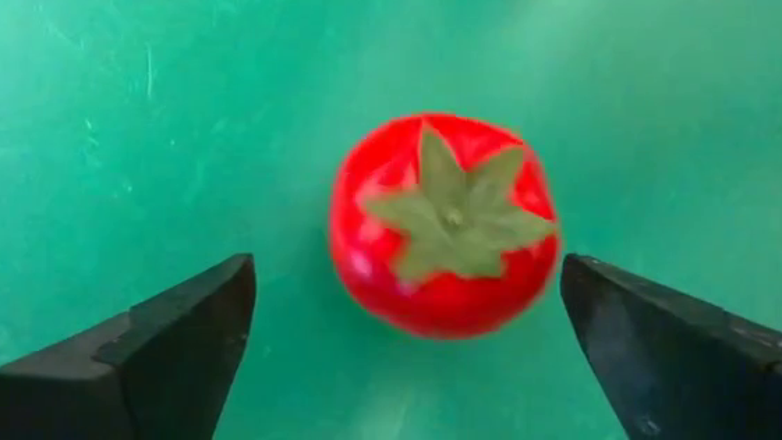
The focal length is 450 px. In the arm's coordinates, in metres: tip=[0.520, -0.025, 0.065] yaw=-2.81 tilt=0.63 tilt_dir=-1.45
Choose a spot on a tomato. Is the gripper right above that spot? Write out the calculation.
Tomato: pixel (443, 223)
Spot straight below the gripper: (406, 274)
Error right in the picture ≈ 0.009 m
Error up in the picture ≈ 0.013 m
Picture right, in the arm's axes = (cos(yaw), sin(yaw)) = (cos(-2.81), sin(-2.81)) = (-0.946, -0.326)
Picture up, in the arm's axes = (-sin(yaw), cos(yaw)) = (0.326, -0.946)
Move = error right × picture right + error up × picture up = 0.009 × (-0.946, -0.326) + 0.013 × (0.326, -0.946) = (-0.004, -0.015) m
Target = tip + move = (0.520, -0.025) + (-0.004, -0.015) = (0.516, -0.040) m
Length of the move = √((-0.004)² + (-0.015)²) = 0.016 m
Lined up (within 0.02 m)? 0.016 < 0.02, so yes
